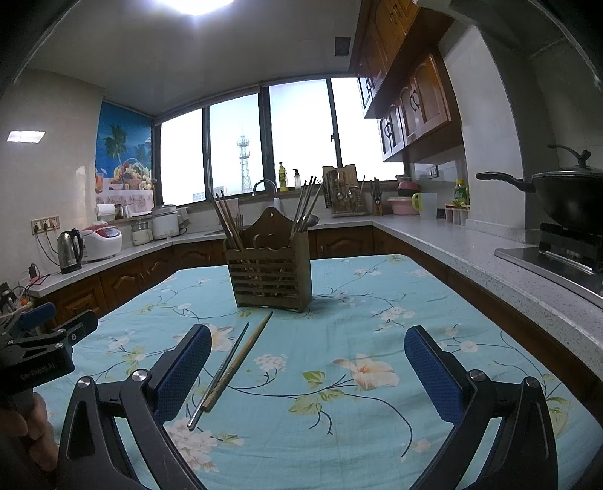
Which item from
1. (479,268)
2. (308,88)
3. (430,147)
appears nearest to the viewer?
(479,268)

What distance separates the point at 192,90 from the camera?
1.56m

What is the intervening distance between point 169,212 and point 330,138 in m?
1.49

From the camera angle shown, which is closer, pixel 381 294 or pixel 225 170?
pixel 381 294

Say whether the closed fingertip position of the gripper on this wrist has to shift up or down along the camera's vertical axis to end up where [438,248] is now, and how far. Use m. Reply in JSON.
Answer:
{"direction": "up", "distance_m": 0.058}

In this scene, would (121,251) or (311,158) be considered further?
(311,158)

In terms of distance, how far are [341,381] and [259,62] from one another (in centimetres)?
213.1

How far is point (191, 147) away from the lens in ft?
6.15

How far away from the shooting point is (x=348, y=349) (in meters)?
0.26

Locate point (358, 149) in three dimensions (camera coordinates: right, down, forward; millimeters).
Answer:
(462, -938, 1811)

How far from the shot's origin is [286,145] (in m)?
1.83

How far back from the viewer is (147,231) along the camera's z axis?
1531 millimetres

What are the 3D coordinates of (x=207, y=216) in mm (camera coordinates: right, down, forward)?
(-859, -367, 1881)

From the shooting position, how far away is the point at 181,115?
1777 millimetres

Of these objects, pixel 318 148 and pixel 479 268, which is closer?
pixel 479 268

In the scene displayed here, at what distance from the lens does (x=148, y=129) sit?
1.73 m

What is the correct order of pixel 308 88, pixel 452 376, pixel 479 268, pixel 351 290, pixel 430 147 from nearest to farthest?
1. pixel 452 376
2. pixel 479 268
3. pixel 351 290
4. pixel 430 147
5. pixel 308 88

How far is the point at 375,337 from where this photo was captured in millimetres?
274

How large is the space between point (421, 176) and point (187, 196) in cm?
209.4

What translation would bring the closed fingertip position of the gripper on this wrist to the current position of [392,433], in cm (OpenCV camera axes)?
(6.8, 10.2, 0.6)

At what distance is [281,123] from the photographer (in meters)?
1.79

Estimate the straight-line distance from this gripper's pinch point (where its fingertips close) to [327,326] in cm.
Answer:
20.2

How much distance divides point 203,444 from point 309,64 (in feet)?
7.50

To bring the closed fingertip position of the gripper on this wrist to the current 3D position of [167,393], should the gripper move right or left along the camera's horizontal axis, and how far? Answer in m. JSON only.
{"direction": "left", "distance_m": 0.048}

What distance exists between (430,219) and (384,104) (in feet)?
2.98

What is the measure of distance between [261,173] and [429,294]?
181.9 cm

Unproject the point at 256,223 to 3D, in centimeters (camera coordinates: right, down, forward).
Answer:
(-8.6, -6.1, 40.1)
